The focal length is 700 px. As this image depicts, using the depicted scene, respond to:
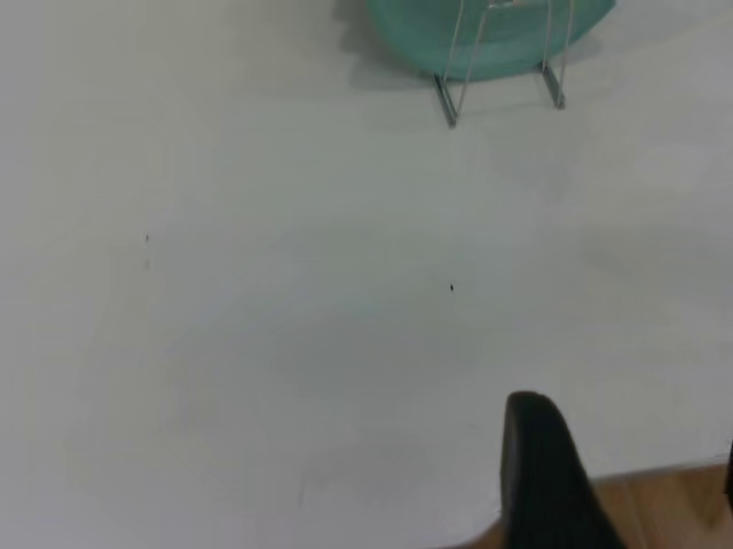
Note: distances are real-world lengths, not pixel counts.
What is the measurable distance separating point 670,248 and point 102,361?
39.8cm

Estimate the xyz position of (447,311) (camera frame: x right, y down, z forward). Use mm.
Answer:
(50, 20, 482)

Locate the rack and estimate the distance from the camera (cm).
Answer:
(444,101), 56.4 cm

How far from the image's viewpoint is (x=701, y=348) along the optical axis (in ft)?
1.50

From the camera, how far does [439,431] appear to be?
1.458ft

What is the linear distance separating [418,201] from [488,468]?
0.20m

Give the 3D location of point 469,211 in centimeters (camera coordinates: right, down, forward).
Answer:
(7.0, -5.3, 51.8)

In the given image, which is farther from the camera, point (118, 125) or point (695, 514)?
point (118, 125)

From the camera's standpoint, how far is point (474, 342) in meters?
0.47

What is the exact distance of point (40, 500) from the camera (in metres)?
0.43

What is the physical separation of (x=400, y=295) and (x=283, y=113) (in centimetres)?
18.6

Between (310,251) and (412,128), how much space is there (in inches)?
5.23

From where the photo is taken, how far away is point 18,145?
1.816 ft

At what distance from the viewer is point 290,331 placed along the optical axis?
1.582 ft

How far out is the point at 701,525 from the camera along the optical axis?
1.364ft

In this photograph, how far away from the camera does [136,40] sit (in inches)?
23.81
